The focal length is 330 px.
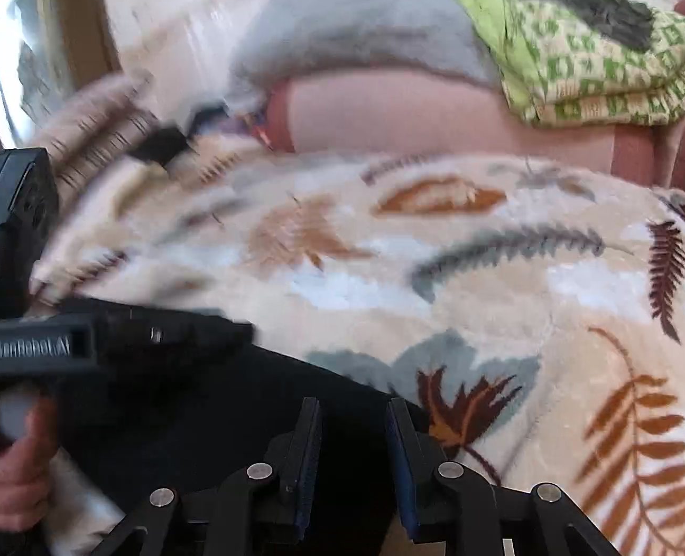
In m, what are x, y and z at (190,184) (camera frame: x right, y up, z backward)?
(-0.286, 0.187, -0.558)

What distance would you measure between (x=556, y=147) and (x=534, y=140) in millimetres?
40

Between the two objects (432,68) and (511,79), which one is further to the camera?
(432,68)

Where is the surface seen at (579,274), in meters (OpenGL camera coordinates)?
(0.180, 0.010, -0.202)

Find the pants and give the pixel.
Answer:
(218, 427)

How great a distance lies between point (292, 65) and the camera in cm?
56.6

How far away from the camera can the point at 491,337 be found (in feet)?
0.62

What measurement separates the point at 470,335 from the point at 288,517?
6.45 inches

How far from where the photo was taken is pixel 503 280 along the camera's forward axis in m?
0.23

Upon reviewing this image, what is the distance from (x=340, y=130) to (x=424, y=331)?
0.51m

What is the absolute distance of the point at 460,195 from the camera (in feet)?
1.17

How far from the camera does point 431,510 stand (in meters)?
0.06

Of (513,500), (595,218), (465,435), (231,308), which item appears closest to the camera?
(513,500)

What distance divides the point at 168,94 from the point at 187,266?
118.0 centimetres

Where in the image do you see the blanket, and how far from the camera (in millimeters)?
(530, 290), 209 millimeters

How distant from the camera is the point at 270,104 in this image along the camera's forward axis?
0.65 metres

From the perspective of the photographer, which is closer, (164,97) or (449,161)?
(449,161)

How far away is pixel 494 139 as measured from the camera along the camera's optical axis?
0.47 metres

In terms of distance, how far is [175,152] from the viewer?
2.400 feet
